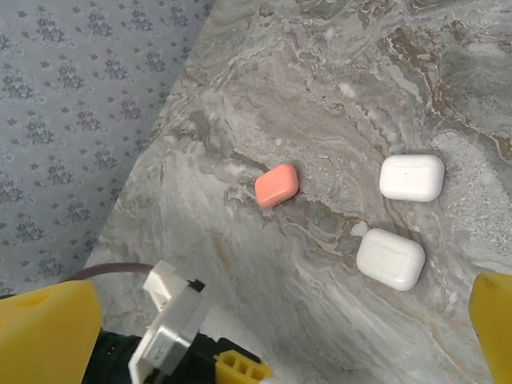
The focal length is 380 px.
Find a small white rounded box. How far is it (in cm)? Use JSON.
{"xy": [411, 177], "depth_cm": 35.0}
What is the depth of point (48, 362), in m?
0.075
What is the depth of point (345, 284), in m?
0.371
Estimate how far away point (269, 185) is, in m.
0.463
